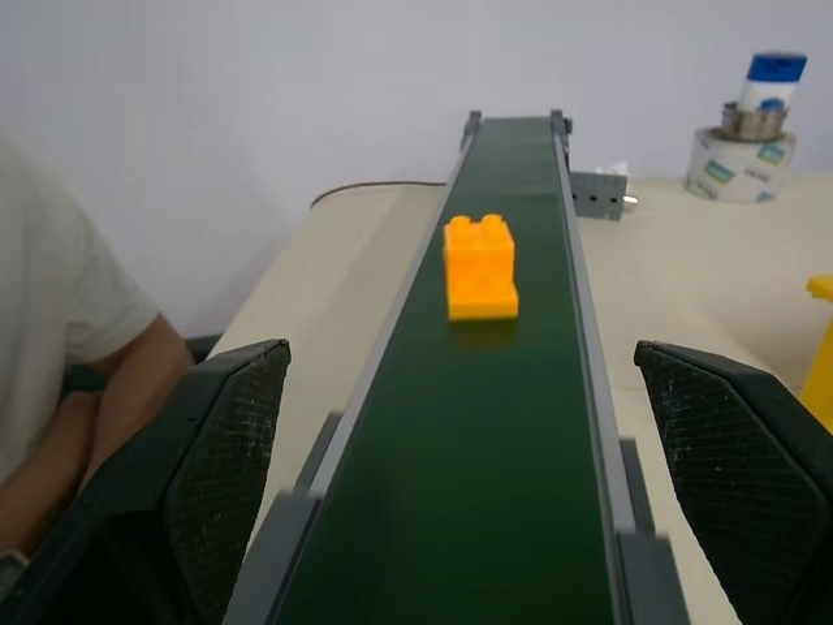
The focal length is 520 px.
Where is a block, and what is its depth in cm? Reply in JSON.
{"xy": [479, 268], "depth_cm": 21.5}
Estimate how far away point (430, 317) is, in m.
0.217
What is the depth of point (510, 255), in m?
0.214
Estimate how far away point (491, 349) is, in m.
0.196
